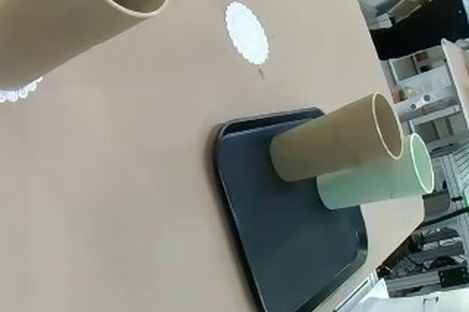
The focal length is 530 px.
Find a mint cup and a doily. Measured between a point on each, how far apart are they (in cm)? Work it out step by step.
Mint cup: at (414, 182), depth ≈ 69.4 cm
Doily: at (248, 35), depth ≈ 73.7 cm
Offset in the image plane ≈ 30.7 cm
Depth offset = 73.7 - 69.4 = 4.3 cm
Straight-line distance = √(offset in the image plane² + depth offset²) = √(30.7² + 4.3²) = 31.0 cm
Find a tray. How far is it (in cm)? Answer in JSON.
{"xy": [299, 248], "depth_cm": 70.6}
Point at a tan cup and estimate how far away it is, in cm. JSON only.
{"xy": [43, 32], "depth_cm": 33.2}
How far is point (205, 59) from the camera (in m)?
0.64
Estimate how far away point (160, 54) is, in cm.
57.5
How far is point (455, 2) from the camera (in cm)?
243.8
